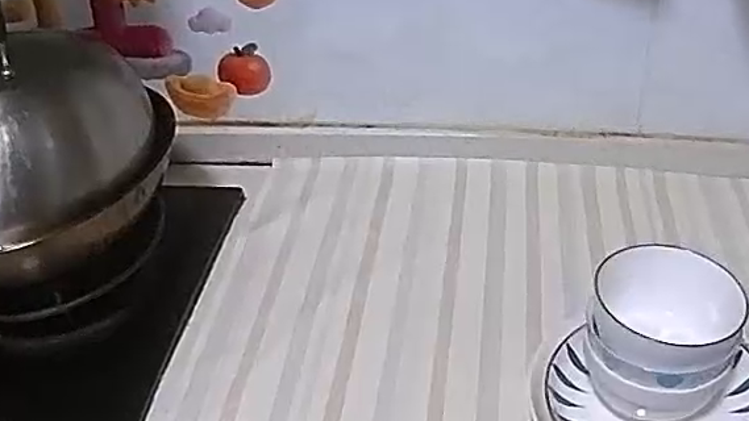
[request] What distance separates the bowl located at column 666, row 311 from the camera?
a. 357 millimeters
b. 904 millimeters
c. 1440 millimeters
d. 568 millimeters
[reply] d
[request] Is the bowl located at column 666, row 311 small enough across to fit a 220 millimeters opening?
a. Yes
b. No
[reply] a
